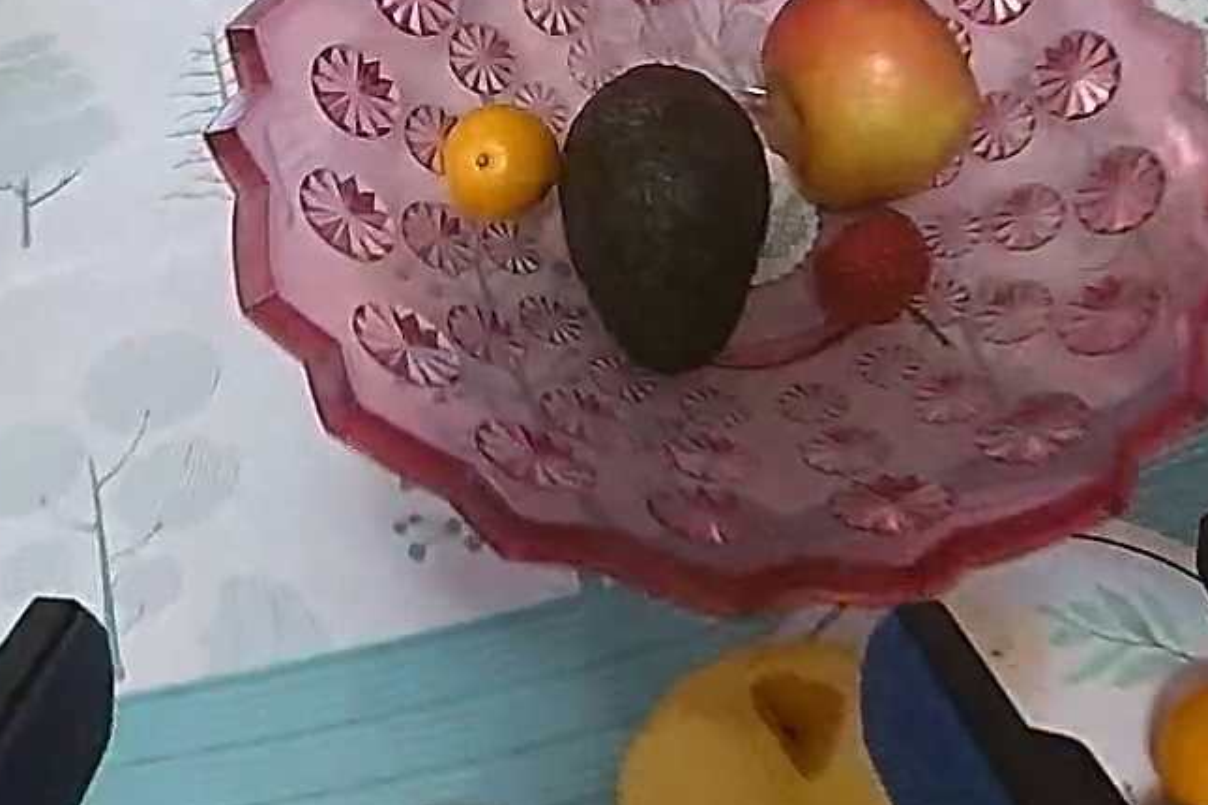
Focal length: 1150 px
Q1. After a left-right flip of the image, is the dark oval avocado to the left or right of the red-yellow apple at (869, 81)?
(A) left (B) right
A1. (B)

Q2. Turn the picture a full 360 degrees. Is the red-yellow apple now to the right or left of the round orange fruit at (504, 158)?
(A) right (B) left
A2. (A)

